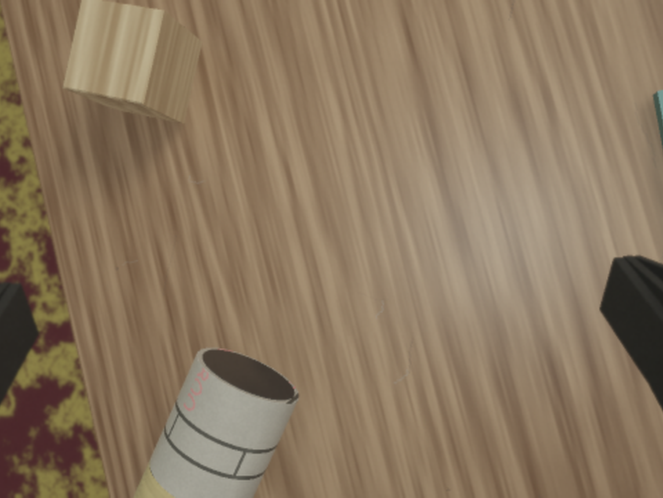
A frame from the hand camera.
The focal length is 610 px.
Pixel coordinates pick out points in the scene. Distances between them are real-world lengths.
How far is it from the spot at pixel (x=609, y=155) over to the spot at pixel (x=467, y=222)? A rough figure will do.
about 43 mm
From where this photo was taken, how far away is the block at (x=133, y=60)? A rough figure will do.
about 177 mm
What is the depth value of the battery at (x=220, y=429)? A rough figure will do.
about 165 mm
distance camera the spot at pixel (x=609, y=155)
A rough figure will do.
about 176 mm
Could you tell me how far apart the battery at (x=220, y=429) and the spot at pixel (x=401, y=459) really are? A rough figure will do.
about 58 mm
